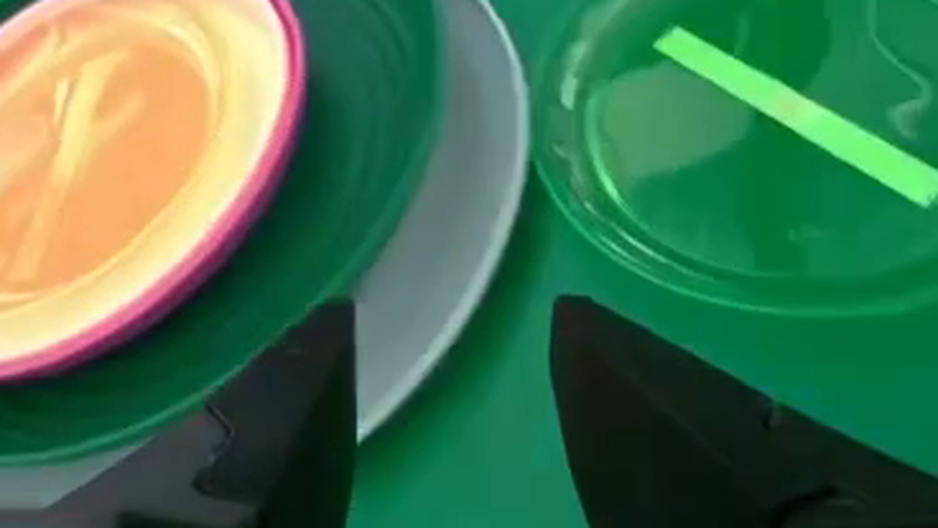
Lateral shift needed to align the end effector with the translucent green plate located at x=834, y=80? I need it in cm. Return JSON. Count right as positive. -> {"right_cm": 13.2}
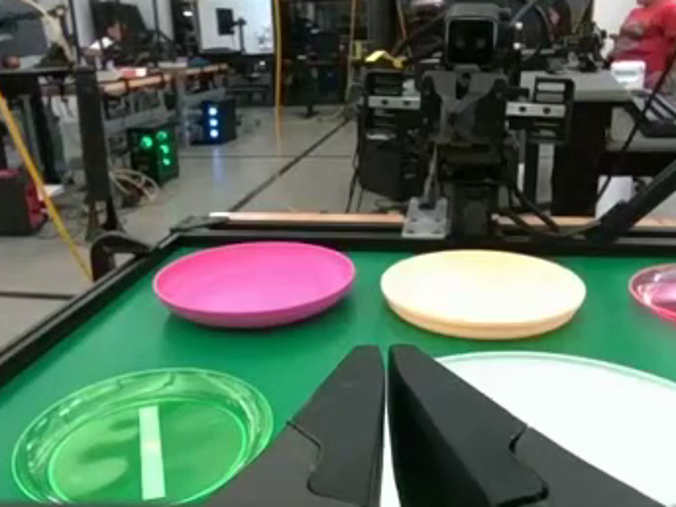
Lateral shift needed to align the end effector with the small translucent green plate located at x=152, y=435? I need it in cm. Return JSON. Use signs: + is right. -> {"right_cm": -12.4}
